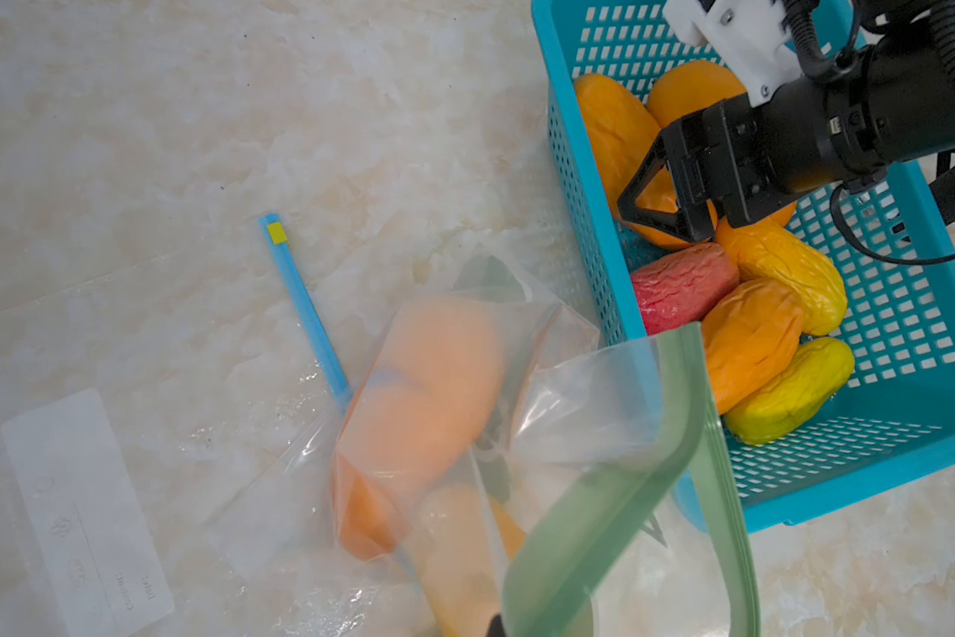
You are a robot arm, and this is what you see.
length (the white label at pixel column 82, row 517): 13.6 cm
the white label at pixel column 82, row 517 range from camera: 28.3 cm
